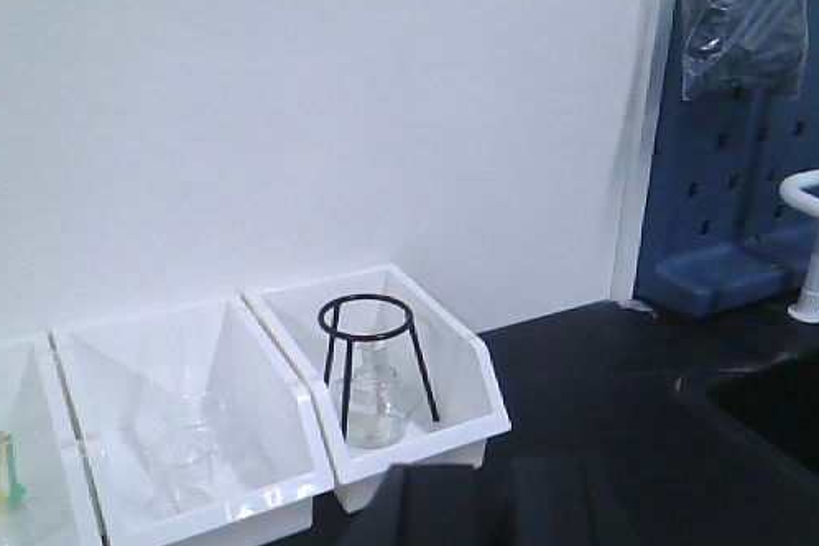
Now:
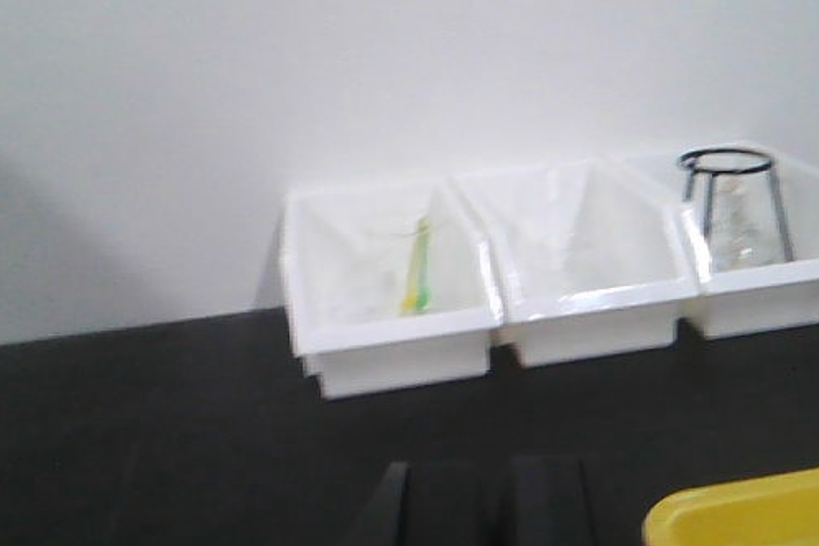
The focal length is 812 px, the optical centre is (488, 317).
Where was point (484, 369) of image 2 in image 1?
out of view
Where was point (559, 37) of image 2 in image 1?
[173, 177]
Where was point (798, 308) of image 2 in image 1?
hidden
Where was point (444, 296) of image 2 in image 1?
[43, 502]
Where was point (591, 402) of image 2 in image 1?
out of view
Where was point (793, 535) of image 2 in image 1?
out of view
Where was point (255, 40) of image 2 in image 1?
out of view
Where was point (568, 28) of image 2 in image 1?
[182, 168]
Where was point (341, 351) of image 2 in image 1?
out of view
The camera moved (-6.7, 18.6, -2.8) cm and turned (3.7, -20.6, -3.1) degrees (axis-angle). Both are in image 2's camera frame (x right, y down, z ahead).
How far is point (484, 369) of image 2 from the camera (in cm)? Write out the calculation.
In image 1: out of view, so can't triangulate
Estimated depth ≈ 65.2 cm
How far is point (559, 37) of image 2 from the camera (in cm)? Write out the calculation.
In image 1: (173, 177)
Lens distortion: small
With the camera's turn undone = (173, 177) rotated by (-3.7, 20.6, 3.1) degrees = (487, 230)
Disparity in y = 230 - 37 = 193 px
Pixels from centre = 230 - 317 = -87 px
Depth = (focal length × move down - pixels from centre × move ahead) / disparity = (812 × 18.6 - (-87) × (-2.8)) / 193 = (15103.2 - 243.6) / 193 = 14859.6 / 193 = 77.0 cm
